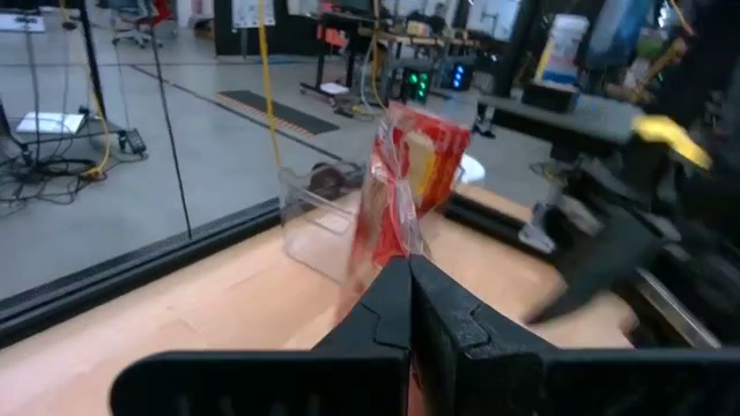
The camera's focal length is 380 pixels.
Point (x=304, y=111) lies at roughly 385.4 centimetres from the camera.
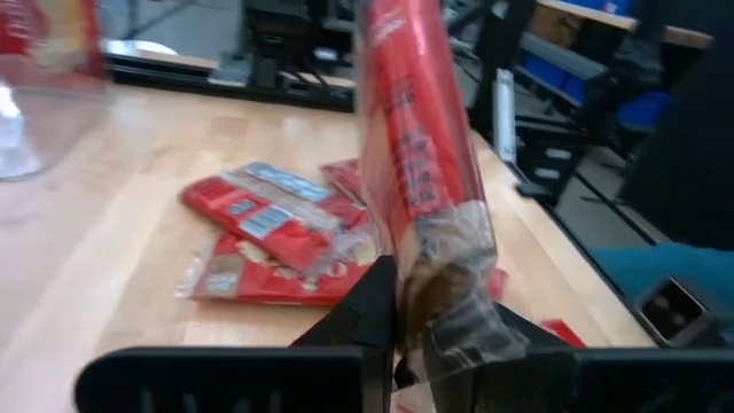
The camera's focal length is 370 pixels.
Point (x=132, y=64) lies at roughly 54.9 centimetres from the camera.
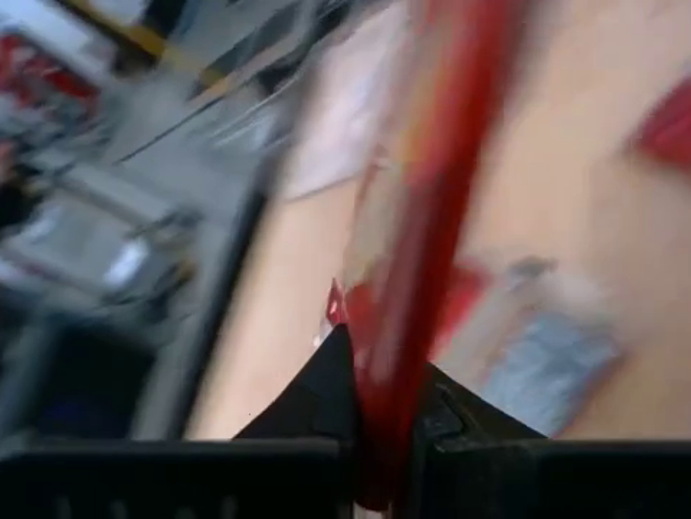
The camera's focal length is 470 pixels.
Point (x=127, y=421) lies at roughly 214.7 centimetres from the camera.
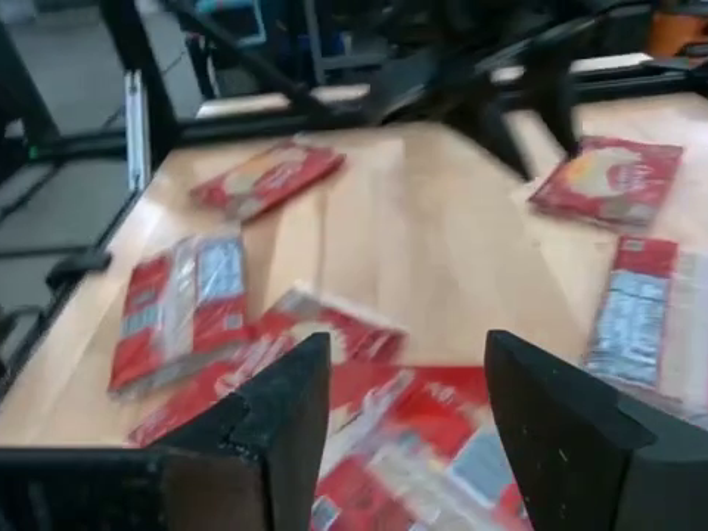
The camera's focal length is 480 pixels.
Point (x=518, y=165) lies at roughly 29.8 centimetres from the camera.
